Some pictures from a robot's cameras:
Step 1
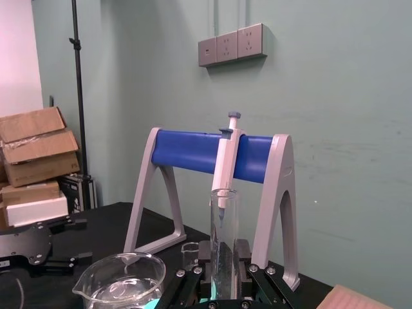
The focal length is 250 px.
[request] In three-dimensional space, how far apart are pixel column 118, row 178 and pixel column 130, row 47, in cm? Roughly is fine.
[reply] 74
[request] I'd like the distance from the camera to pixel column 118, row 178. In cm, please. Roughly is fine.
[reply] 151
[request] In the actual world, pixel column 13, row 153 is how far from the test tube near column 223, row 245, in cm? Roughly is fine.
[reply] 182
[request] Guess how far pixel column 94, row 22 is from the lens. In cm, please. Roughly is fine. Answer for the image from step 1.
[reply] 149
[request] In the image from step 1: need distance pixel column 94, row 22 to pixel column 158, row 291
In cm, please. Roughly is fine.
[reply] 166
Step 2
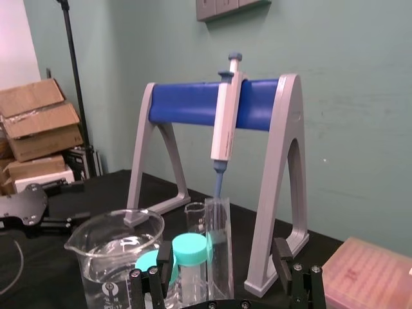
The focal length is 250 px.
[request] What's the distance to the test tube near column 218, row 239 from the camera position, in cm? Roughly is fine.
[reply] 17
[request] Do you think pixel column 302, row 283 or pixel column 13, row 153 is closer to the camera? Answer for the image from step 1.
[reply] pixel column 302, row 283
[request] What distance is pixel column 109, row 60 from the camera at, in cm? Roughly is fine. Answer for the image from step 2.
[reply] 137
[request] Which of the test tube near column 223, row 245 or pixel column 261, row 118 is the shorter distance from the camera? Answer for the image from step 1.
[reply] test tube near column 223, row 245
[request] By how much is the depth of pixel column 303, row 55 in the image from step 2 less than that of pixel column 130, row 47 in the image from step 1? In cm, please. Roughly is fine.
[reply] 59
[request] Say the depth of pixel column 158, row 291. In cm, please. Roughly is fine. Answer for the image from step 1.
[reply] 27
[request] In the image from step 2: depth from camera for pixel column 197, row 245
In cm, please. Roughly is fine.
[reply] 22
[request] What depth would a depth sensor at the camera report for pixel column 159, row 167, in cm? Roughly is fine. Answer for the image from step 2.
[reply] 126
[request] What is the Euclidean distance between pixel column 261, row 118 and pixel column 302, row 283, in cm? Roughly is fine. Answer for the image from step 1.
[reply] 51
